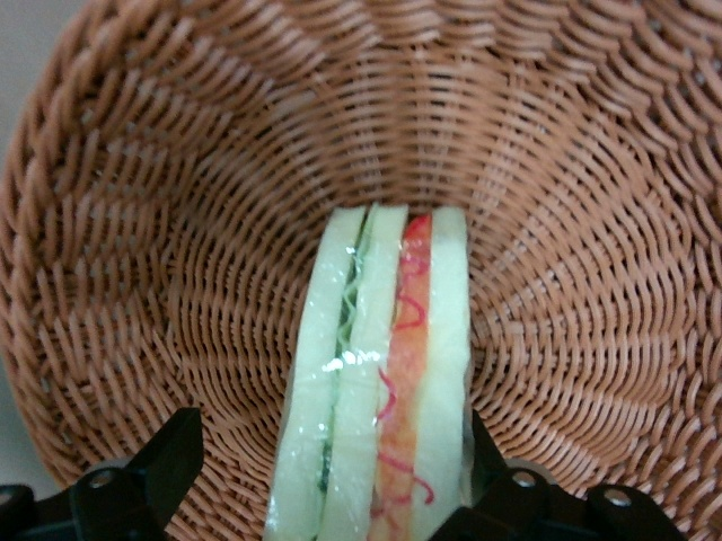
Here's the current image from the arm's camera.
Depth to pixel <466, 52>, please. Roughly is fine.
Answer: Pixel <466, 52> sits about 15 cm away.
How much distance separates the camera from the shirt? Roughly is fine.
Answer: No shirt in view, so I can't say.
